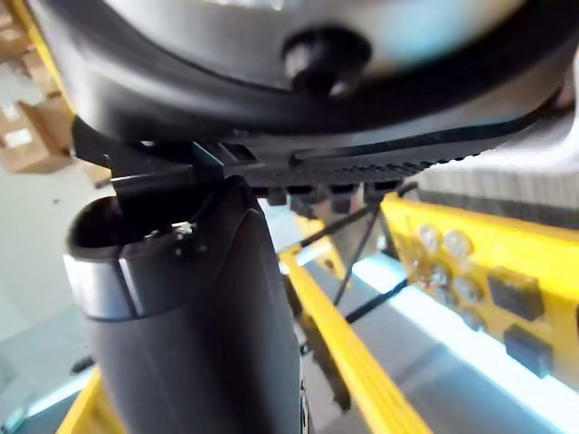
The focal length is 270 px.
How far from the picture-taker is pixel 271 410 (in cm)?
7.5

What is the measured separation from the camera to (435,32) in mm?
49

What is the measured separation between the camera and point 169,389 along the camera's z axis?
0.180 feet

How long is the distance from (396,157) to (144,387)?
83 mm

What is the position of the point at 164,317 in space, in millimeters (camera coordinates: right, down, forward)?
(-24, 18, 51)

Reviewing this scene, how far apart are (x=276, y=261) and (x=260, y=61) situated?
54mm

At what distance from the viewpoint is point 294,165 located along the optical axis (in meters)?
0.08

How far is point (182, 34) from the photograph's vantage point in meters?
0.05

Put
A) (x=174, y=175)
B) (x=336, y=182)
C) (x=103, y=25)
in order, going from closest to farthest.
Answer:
(x=103, y=25), (x=174, y=175), (x=336, y=182)

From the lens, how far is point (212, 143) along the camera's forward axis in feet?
0.23

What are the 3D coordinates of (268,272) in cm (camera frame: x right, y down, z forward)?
(-0.7, 1.4, 7.5)

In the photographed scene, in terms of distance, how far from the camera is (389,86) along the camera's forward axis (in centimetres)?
5.8

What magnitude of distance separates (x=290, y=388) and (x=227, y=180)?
0.07 m

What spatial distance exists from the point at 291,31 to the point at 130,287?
0.175ft

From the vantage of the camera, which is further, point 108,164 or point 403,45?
point 108,164

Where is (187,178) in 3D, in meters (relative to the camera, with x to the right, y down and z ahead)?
(-0.028, -0.011, 0.071)

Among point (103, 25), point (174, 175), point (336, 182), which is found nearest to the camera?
point (103, 25)

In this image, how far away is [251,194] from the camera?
0.08m

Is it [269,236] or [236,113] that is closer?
[236,113]

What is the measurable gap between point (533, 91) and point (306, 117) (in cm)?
5.1

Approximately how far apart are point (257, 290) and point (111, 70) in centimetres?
5.6

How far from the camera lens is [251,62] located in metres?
0.05

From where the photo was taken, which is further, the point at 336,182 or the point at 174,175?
the point at 336,182
